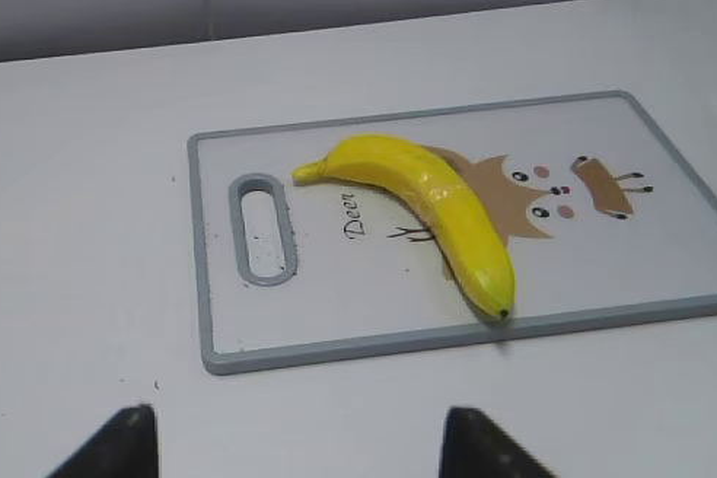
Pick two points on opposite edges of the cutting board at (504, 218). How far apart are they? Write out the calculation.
Real size ~ 35.8 cm
Endpoints: (195, 255), (712, 194)
Size in pixels = sqrt((712 - 195)**2 + (255 - 194)**2) = 521 px
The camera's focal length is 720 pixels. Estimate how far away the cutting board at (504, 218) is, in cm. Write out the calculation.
Distance from the camera = focal length * real size / size in pixels = 720 * 35.8 / 521 = 49.5 cm
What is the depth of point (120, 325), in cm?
44.0
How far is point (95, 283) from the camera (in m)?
0.47
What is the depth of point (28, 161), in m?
0.55
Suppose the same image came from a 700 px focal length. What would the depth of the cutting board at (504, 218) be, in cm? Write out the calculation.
Distance from the camera = focal length * real size / size in pixels = 700 * 35.8 / 521 = 48.1 cm
